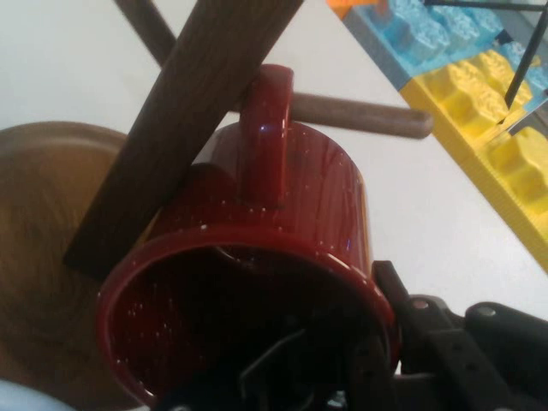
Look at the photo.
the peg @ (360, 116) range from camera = 0.164 m
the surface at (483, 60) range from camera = 0.936 m
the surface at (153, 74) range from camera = 0.359 m
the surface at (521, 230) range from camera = 0.758 m
